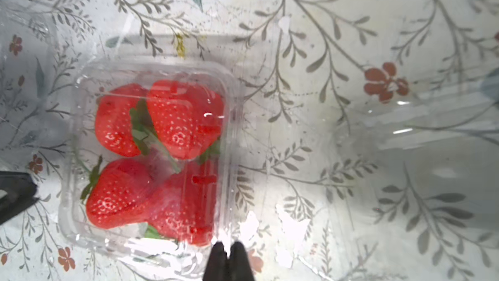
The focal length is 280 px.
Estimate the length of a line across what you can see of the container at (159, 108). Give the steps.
Actual span: about 13.2 cm
Edges: (140, 265), (164, 58)
Span in the image = sqrt((164 - 140)^2 + (265 - 58)^2) = 208 px
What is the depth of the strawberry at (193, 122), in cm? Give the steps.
Actual span: about 3.7 cm
Edges: (150, 116), (221, 126)
Span in the image = sqrt((221 - 150)^2 + (126 - 116)^2) = 72 px
Distance from the camera = focal length * actual span / span in the image = 280 * 3.7 / 72 = 14.4 cm
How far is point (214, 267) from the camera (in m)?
0.080
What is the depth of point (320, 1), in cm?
14.7
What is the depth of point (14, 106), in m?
0.239
